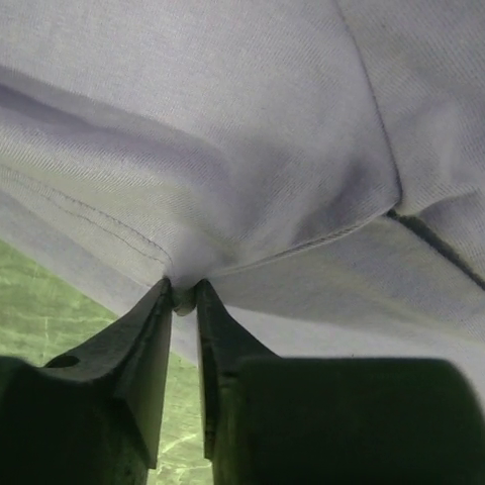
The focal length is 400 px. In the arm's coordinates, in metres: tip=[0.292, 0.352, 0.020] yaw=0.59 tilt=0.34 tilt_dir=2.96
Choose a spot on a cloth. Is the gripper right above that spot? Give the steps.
Cloth: at (305, 154)
Where the gripper would land: (183, 289)
Offset right in the picture: about 0.035 m
Offset up in the picture: about 0.062 m
Picture right, in the arm's axes = (cos(yaw), sin(yaw)) = (cos(0.59), sin(0.59)) = (0.831, 0.556)
Picture up, in the arm's axes = (-sin(yaw), cos(yaw)) = (-0.556, 0.831)
Move = offset right * picture right + offset up * picture up = 0.035 * (0.831, 0.556) + 0.062 * (-0.556, 0.831) = (-0.005, 0.071) m
New position = tip + move = (0.292, 0.352) + (-0.005, 0.071) = (0.287, 0.423) m
Length of the move = sqrt((-0.005)^2 + 0.071^2) = 0.071 m
Lined up (within 0.02 m)? 0.071 >= 0.02, so no
